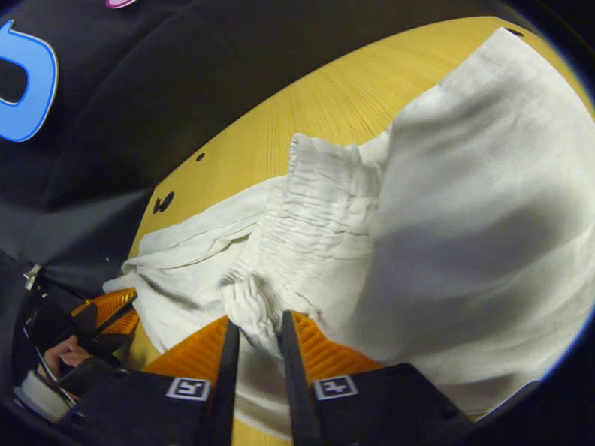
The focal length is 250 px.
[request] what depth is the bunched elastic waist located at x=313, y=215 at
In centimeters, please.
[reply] About 16.5 centimeters.
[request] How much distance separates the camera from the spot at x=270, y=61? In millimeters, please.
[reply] About 332 millimeters.
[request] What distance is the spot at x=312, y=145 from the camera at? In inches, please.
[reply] About 6.1 inches.
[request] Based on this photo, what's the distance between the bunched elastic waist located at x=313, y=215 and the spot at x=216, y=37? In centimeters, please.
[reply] About 36.3 centimeters.
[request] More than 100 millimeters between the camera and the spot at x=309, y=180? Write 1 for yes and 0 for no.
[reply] 1
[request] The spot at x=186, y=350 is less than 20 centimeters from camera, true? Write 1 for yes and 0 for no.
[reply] 1
